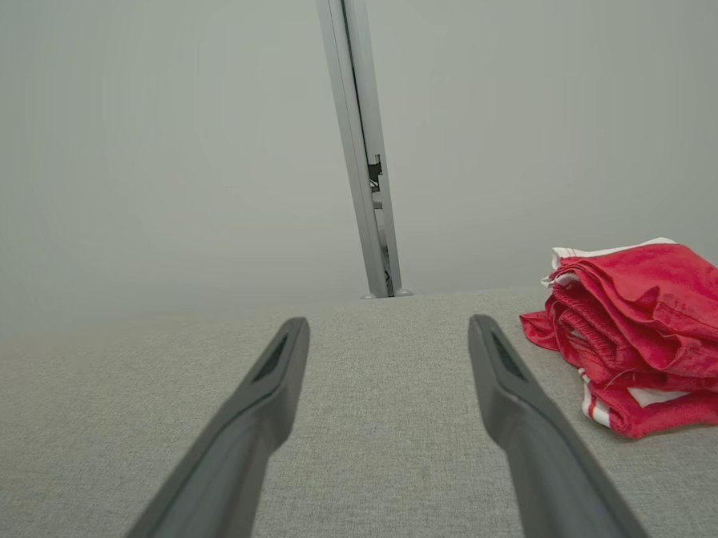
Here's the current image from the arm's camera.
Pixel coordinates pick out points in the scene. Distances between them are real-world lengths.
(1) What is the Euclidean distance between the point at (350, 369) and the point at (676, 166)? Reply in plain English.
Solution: Between the point at (350, 369) and the point at (676, 166), the distance is 0.670 m.
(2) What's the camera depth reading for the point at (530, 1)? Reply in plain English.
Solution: The photo places the point at (530, 1) at a depth of 0.588 m.
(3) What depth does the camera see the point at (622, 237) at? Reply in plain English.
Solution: The distance from the camera to the point at (622, 237) is 0.690 m.
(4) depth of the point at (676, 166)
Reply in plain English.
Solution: From the viewpoint of this photo, the point at (676, 166) is 0.635 m away.
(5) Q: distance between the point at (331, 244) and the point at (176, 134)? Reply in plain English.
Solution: From the point at (331, 244) to the point at (176, 134) it is 0.333 m.
